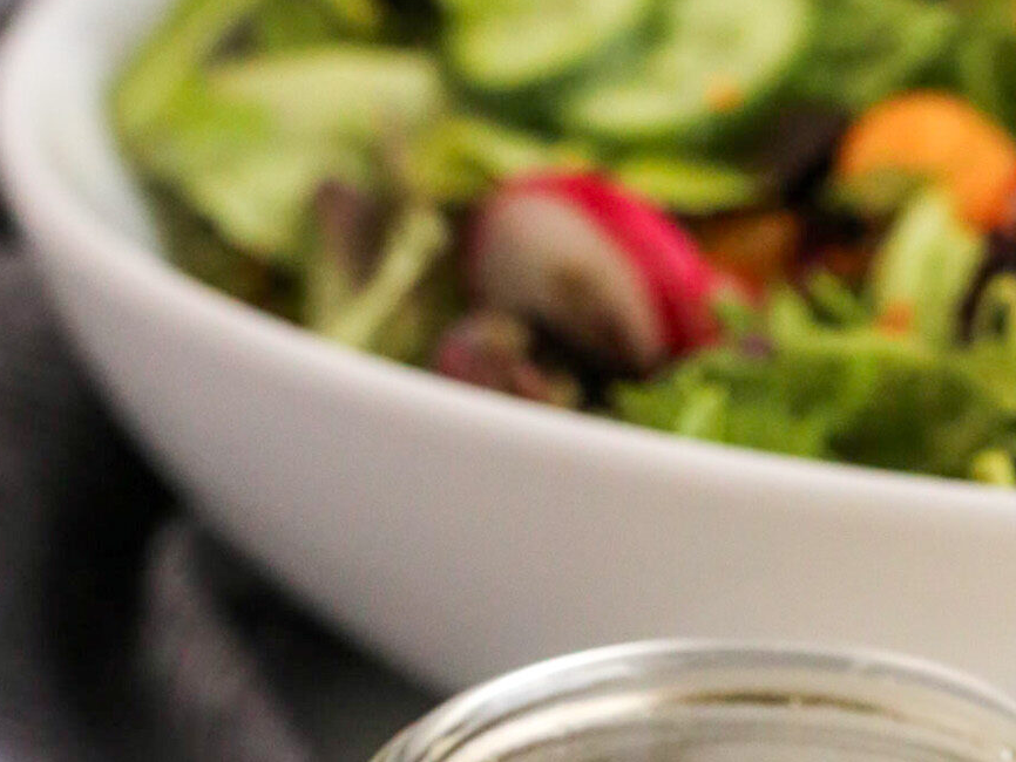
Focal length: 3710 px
Checking: how far is the cucumber slice at pixel (x=703, y=60) from the sliced radish at pixel (x=594, y=270) (inches)?
Answer: 3.0
How far is the spot at pixel (x=372, y=108) located from the spot at pixel (x=752, y=99) (inches)?
Answer: 2.0
What's the depth of the cucumber slice at pixel (x=703, y=60) in this frame (inches)?
Answer: 20.0
From the camera, how far is the sliced radish at pixel (x=594, y=270) (inches)?
Answer: 17.5
